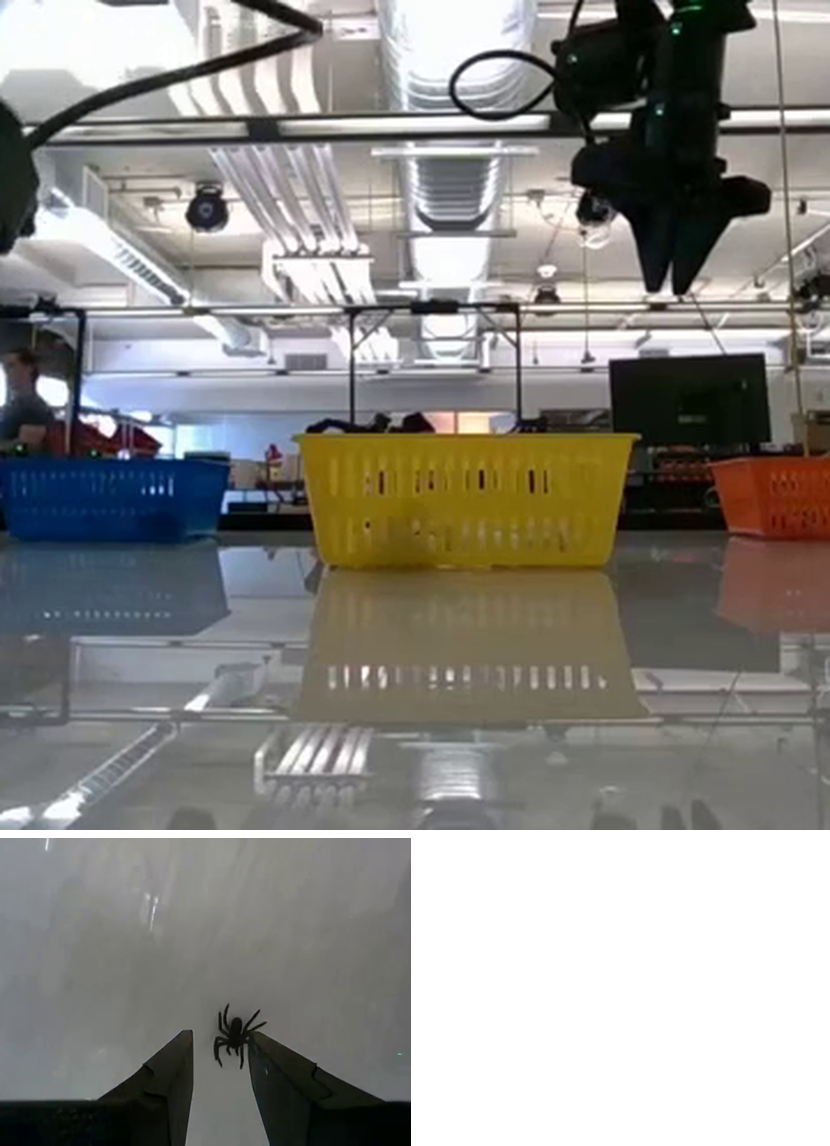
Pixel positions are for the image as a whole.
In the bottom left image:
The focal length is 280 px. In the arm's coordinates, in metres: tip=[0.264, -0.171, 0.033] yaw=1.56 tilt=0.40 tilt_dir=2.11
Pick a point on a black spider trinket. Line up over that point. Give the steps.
Black spider trinket: at (235, 1036)
Spot straight below the gripper: (192, 1022)
Offset right in the image ~ 0.024 m
Offset up in the image ~ -0.010 m
Image right, in the arm's axes = (cos(yaw), sin(yaw)) = (cos(1.56), sin(1.56)) = (0.011, 1.000)
Image up, in the arm's axes = (-sin(yaw), cos(yaw)) = (-1.000, 0.011)
Move = offset right * image right + offset up * image up = 0.024 * (0.011, 1.000) + (-0.010) * (-1.000, 0.011) = (0.010, 0.024) m
New position = tip + move = (0.264, -0.171) + (0.010, 0.024) = (0.274, -0.147) m
Length of the move = sqrt(0.010**2 + 0.024**2) = 0.026 m
Lined up to begin with (within 0.02 m)? 0.026 >= 0.02, so no
